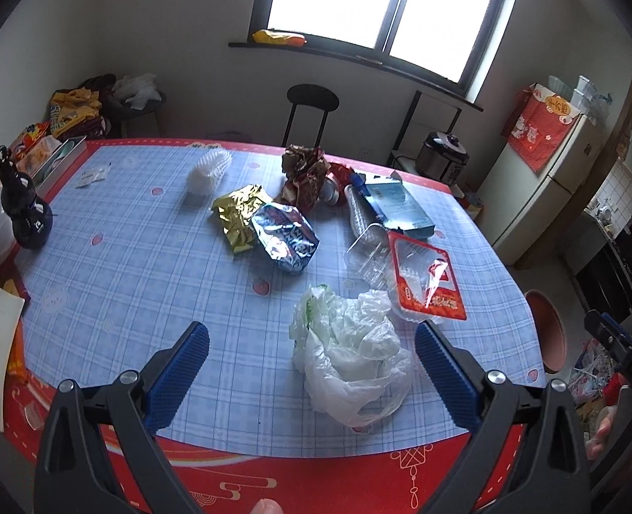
how far apart the counter at (117, 277) and the silver-blue wrapper at (288, 238)
A. 11.1 inches
B. 20.2 inches
C. 6.1 inches
D. 36.9 inches
A
What's the range from the camera to the gold wrapper at (240, 215)?
A. 36.8 inches
B. 15.7 inches
C. 10.3 inches
D. 24.0 inches
B
farther from camera: the silver-blue wrapper at (288, 238) or the point at (422, 93)?
A. the silver-blue wrapper at (288, 238)
B. the point at (422, 93)
B
Find the distance between the brown crumpled wrapper at (306, 175) and the camera.
A. 16.8 inches
B. 10.5 inches
A
How far is the counter at (117, 277) from me, looking through this camera?
A. 12.0 inches
B. 4.9 inches
C. 7.7 inches
D. 18.8 inches
A
How far away from the viewer does the point at (248, 86) sit?
A. 41.0 inches
B. 87.7 inches
A
Estimate the distance from the camera to the flattened light-blue box at (400, 206).
A. 19.4 inches
B. 42.6 inches
C. 8.8 inches
D. 4.0 inches
A
